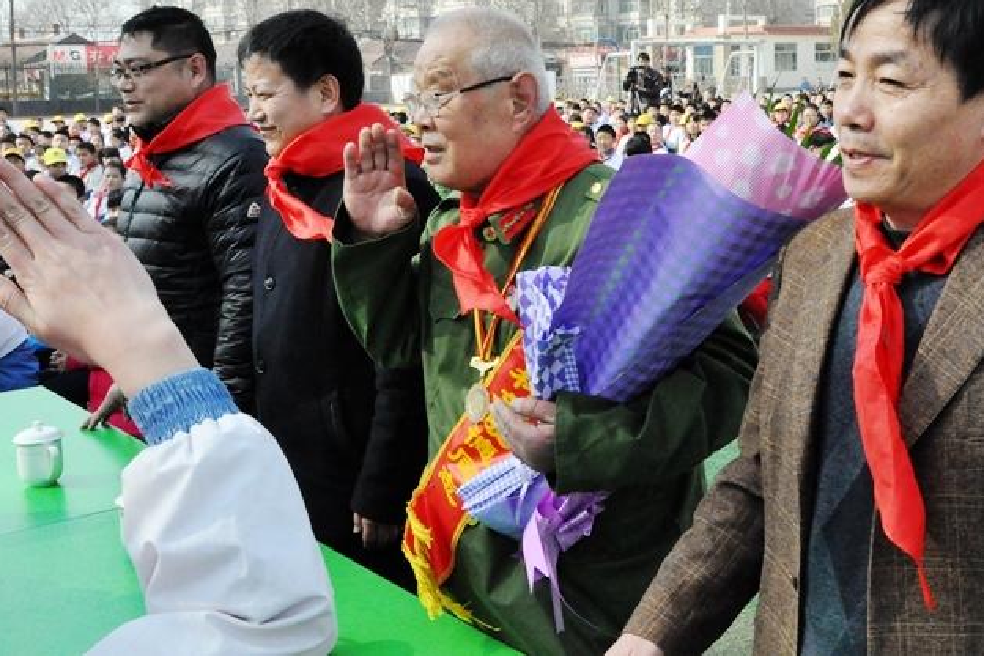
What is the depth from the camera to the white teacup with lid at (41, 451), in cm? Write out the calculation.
Edge pixels: (38, 422), (38, 487)
True span across the line of sight ~ 15.3 cm
Span in the image = 487 - 422 = 65 px
Focal length ~ 1060 px
Distance from the camera = focal length * true span / span in the image = 1060 * 15.3 / 65 = 249.5 cm
